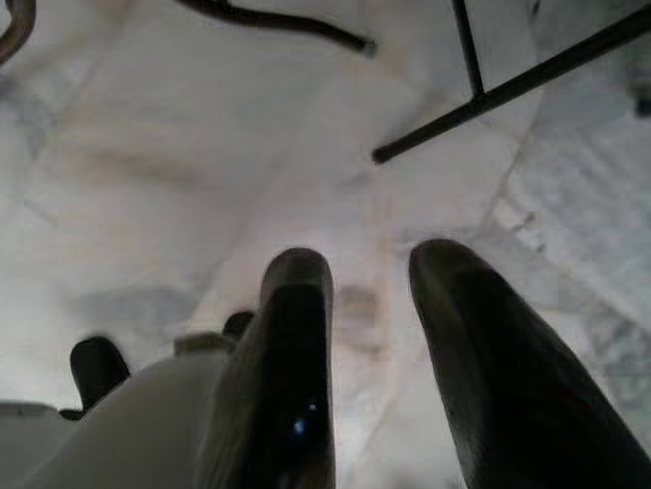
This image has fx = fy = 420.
- The point at (441, 122) — depth? In cm, please. Use a full sentence.
- The point at (441, 122) sits 53.5 centimetres from the camera.
- Between the point at (419, 449) and the point at (321, 80), what's the distance? In cm, please. Use a full sentence.
- The point at (419, 449) and the point at (321, 80) are 59.3 centimetres apart.
- How far is the point at (144, 201) from the point at (441, 122)? In cm, please. Use a full sentence.
- The distance from the point at (144, 201) to the point at (441, 122) is 44.5 centimetres.
